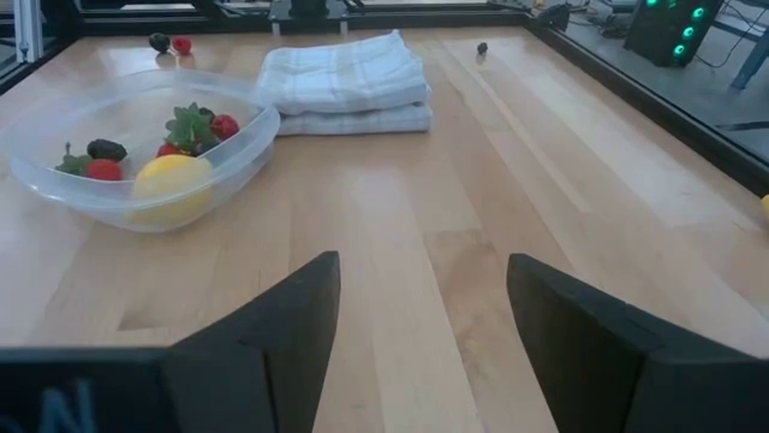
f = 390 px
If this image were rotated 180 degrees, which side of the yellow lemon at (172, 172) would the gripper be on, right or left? left
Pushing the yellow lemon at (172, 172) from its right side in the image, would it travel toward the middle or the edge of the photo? the edge
